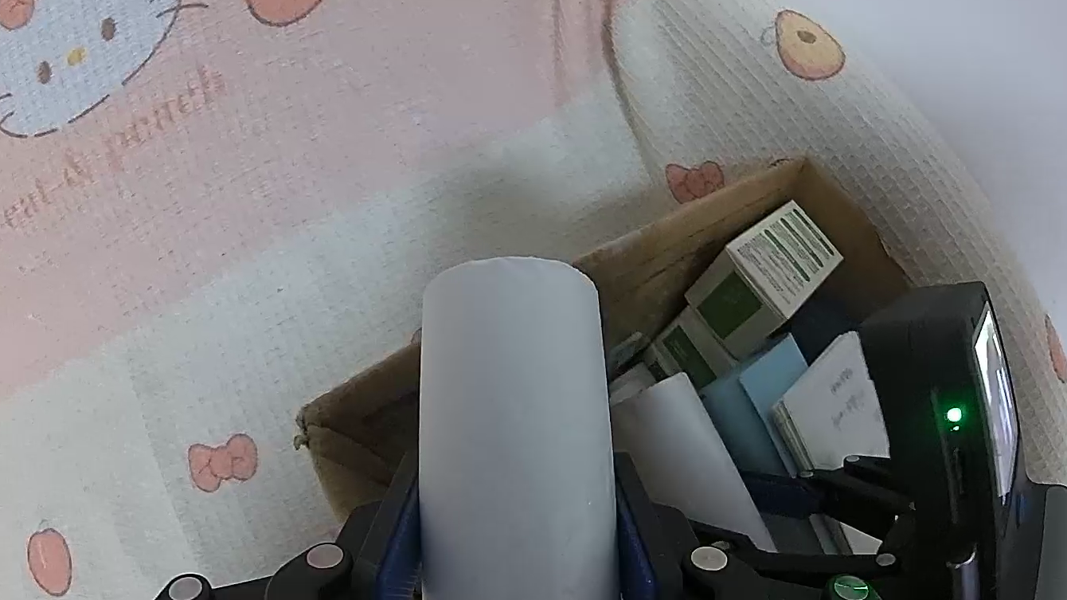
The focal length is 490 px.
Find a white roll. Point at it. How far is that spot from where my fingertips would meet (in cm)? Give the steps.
Where the fingertips would meet: pixel (527, 469), depth ~ 13.1 cm
White roll: pixel (518, 515), depth ~ 9.0 cm
Forward = object depth - fingertip depth = 9.0 - 13.1 = -4.1 cm
Right of the fingertips ~ -0.2 cm
Down from the fingertips ~ -0.1 cm
Total distance = sqrt(forward**2 + right**2 + down**2) = sqrt((-4.1)**2 + (-0.2)**2 + (-0.1)**2) = 4.1 cm
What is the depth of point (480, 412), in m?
0.098
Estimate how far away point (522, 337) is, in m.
0.102
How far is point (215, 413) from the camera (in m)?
0.304
